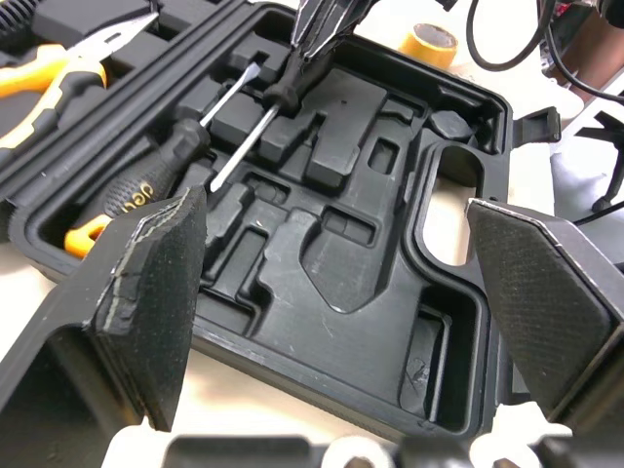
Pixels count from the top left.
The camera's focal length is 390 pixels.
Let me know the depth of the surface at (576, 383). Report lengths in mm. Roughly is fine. 64 mm
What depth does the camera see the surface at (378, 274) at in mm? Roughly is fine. 187 mm
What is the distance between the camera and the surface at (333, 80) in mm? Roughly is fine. 245 mm
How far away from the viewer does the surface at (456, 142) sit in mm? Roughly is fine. 223 mm
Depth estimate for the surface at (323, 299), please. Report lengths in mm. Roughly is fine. 160 mm
